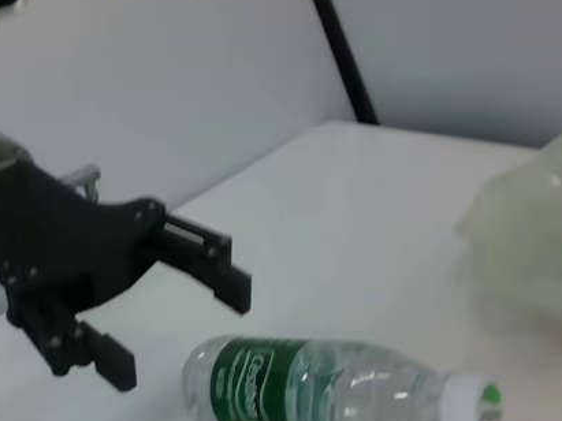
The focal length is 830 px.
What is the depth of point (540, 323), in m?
0.467
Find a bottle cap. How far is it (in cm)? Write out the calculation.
Position in the image: (472, 409)
Endpoints: (439, 409), (502, 409)
Apparent size = 502 - 439 = 63 px
True size ≈ 2.8 cm
Depth = focal length × true size / apparent size = 830 × 2.8 / 63 = 36.9 cm
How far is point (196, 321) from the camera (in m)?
0.648
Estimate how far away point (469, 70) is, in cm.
71.8
